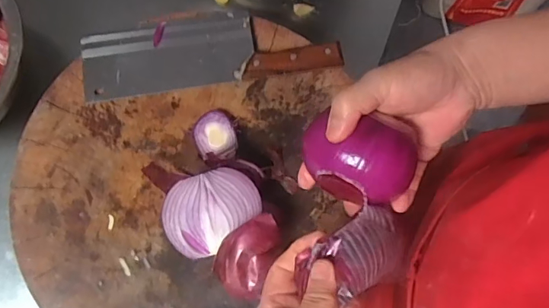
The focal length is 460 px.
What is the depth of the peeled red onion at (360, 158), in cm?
38.7
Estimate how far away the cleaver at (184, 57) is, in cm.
54.9
